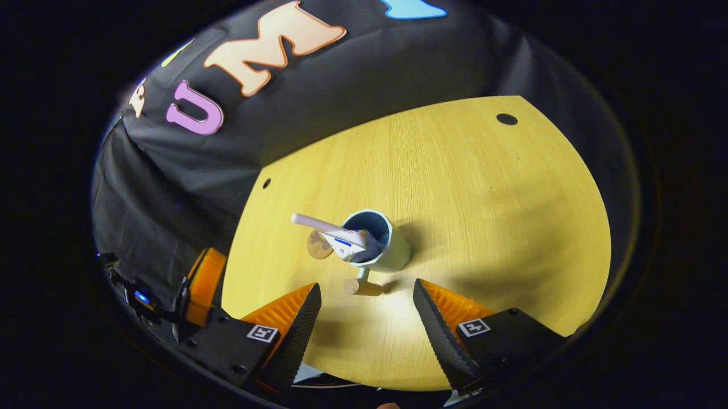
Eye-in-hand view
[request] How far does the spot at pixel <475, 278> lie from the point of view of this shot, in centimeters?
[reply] About 20.5 cm
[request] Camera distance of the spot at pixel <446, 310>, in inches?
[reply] About 3.6 in
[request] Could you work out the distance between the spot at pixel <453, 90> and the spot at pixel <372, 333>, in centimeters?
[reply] About 68.0 cm
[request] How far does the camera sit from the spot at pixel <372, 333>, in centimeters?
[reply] About 22.7 cm
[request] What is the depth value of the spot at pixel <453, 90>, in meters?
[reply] About 0.374 m
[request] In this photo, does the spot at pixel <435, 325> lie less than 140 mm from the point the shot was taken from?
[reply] Yes
